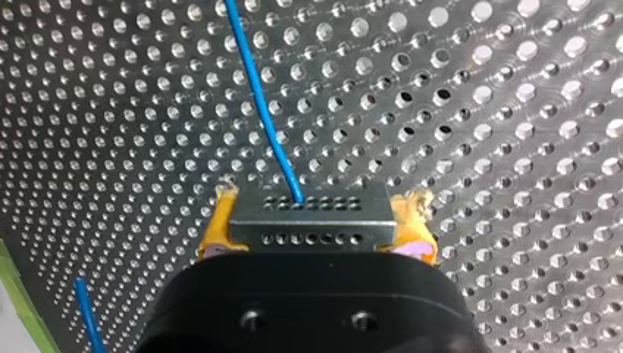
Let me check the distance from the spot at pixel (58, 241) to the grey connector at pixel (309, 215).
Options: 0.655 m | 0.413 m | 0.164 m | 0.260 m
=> 0.413 m
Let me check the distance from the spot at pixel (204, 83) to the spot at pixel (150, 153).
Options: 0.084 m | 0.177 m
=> 0.084 m
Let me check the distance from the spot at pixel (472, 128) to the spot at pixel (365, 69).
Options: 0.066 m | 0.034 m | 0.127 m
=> 0.066 m
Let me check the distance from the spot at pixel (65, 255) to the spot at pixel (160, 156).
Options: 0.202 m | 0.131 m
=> 0.202 m
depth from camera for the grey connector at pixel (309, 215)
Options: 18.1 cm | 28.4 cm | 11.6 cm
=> 11.6 cm
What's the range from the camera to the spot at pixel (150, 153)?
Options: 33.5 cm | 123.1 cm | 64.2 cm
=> 33.5 cm
